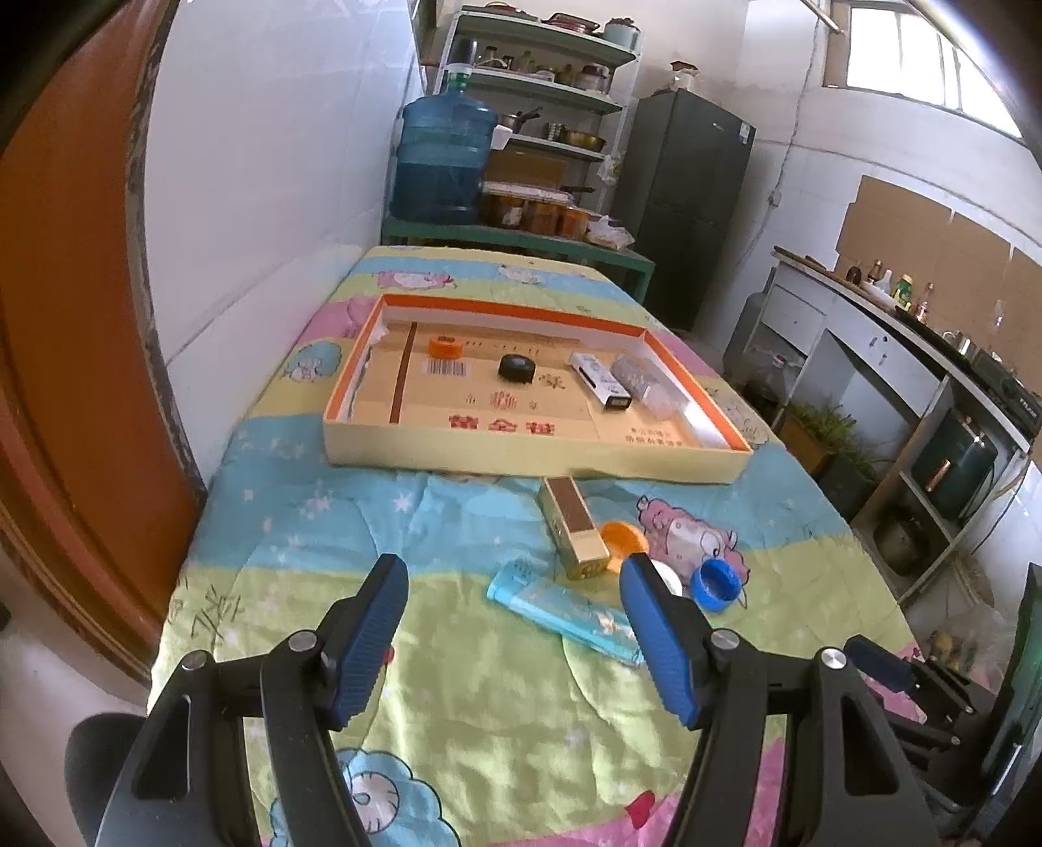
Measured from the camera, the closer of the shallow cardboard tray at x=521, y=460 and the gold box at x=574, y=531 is the gold box.
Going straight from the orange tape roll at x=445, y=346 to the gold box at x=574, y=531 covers 19.9 centimetres.
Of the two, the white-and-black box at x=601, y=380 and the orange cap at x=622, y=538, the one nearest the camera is the orange cap.
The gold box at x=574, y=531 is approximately 2.4 centimetres in width.
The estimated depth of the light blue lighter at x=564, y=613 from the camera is 17.1 centimetres.
